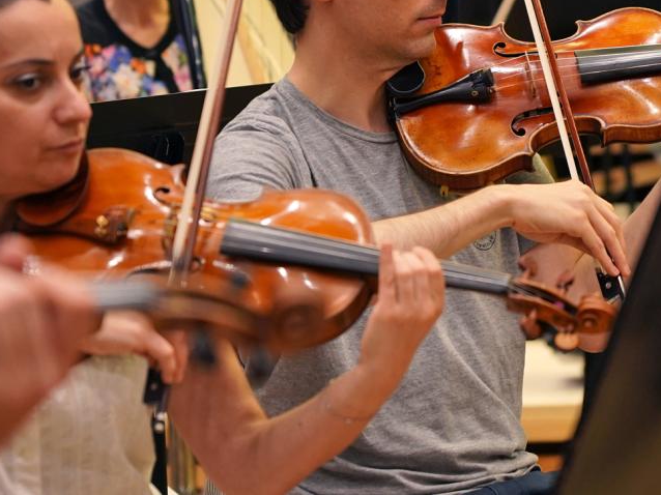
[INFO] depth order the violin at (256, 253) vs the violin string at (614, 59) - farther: the violin string
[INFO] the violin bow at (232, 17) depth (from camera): 1864 millimeters
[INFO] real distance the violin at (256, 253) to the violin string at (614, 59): 626 millimeters
